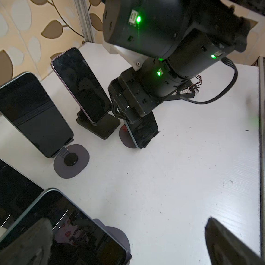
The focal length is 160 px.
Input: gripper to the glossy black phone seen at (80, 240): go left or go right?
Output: left
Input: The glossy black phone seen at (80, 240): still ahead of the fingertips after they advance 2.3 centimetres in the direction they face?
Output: yep
